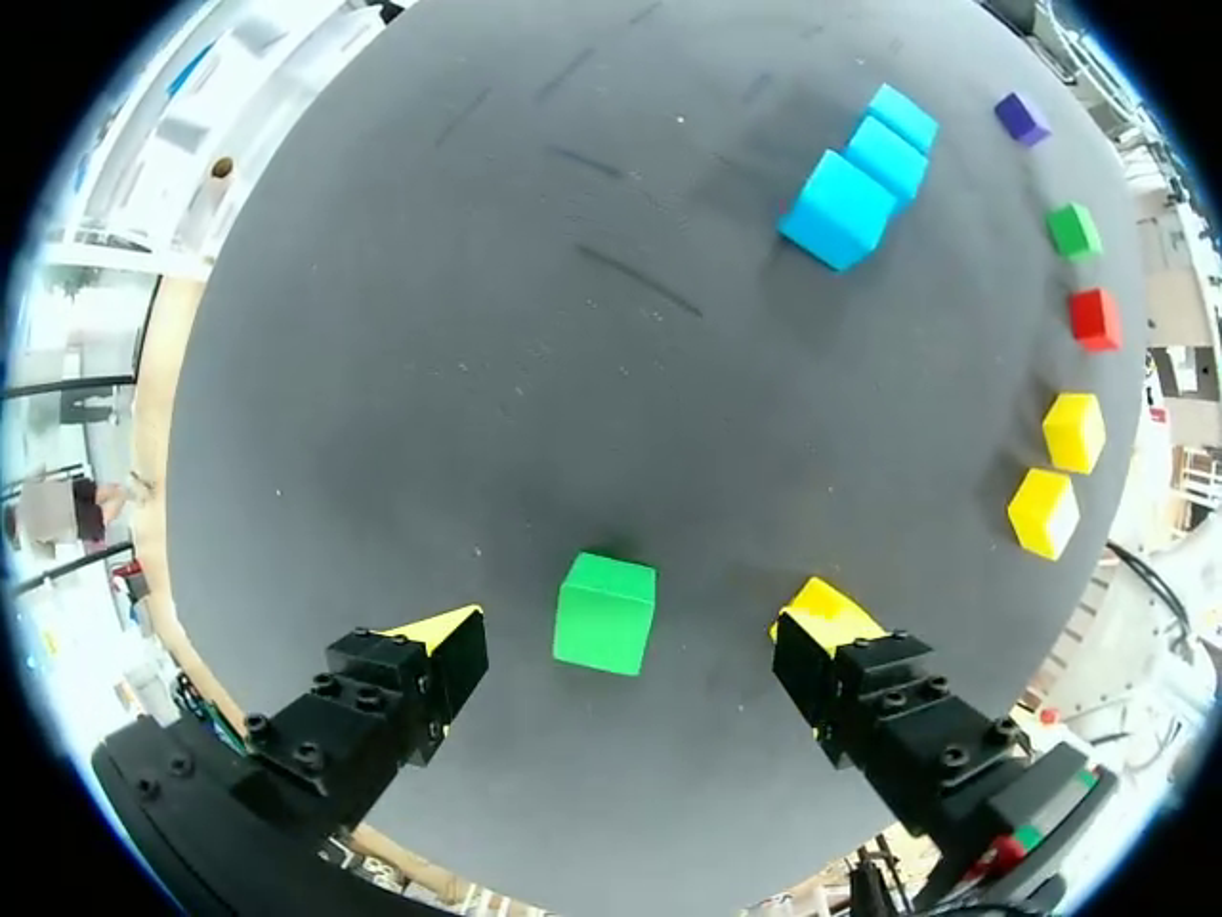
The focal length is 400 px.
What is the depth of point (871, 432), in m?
0.136
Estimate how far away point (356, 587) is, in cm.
16.0
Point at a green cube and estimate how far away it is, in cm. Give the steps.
Location: (606, 612)
Edges: (557, 604), (651, 623)
Apparent size = √((651 − 557)² + (623 − 604)²) = 96 px
Physical size ≈ 3.0 cm
Distance from the camera = focal length × physical size ÷ apparent size = 400 × 3.0 ÷ 96 = 12.5 cm
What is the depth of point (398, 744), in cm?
5.0
